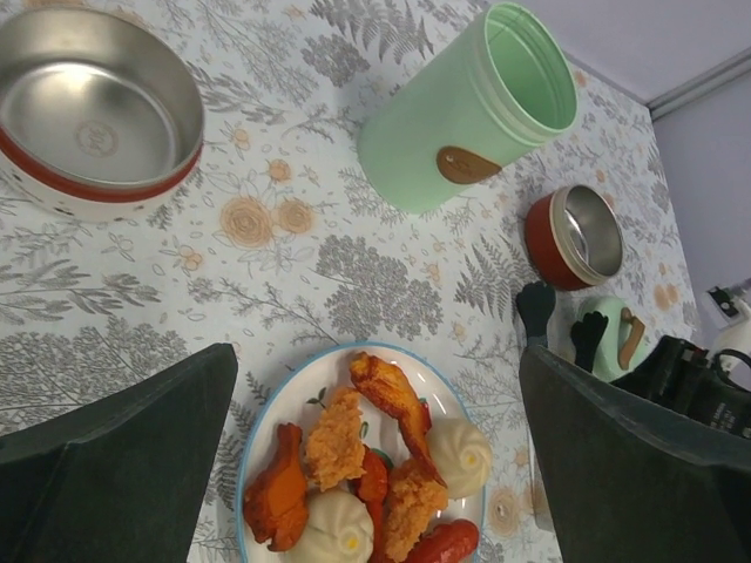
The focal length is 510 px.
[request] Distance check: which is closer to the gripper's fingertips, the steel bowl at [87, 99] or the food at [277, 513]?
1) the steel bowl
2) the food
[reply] 2
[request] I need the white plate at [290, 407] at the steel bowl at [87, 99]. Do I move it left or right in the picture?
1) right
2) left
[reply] 2
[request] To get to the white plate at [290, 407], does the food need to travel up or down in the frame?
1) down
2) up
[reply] 2
